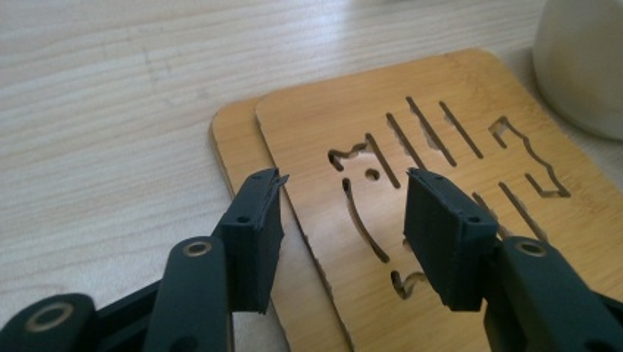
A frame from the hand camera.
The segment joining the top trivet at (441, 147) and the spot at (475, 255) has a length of 8.6 centimeters.
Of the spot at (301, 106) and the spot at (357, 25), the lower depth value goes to the spot at (301, 106).
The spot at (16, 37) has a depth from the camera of 15.7 centimeters.
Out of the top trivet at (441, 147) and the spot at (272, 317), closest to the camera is the spot at (272, 317).
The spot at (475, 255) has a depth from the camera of 6.7 centimeters.
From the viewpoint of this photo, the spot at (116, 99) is 14.8 centimeters away.
